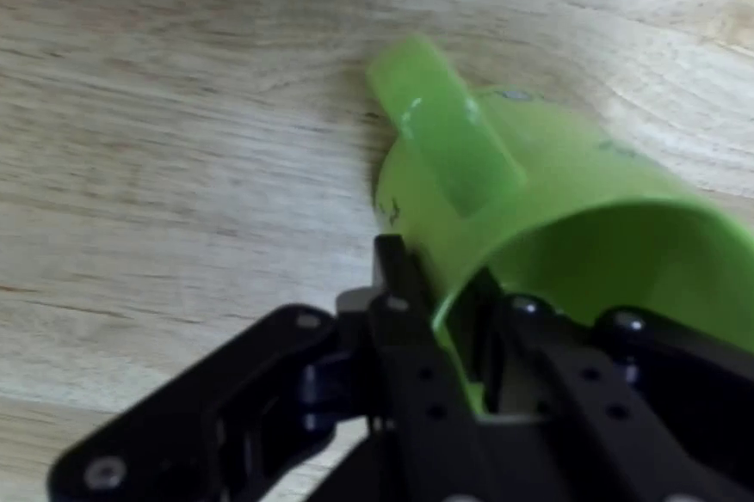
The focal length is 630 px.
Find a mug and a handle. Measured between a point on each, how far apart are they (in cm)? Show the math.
Mug: pixel (518, 195), depth ≈ 14.3 cm
Handle: pixel (479, 155), depth ≈ 14.8 cm
Difference across the image ≈ 1.2 cm
Depth difference = 14.8 − 14.3 = 0.5 cm
Total distance = √(difference across the image² + depth difference²) = √(1.2² + 0.5²) = 1.3 cm
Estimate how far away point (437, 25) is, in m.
0.21
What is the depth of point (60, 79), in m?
0.21
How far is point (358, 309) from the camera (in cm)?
13.7
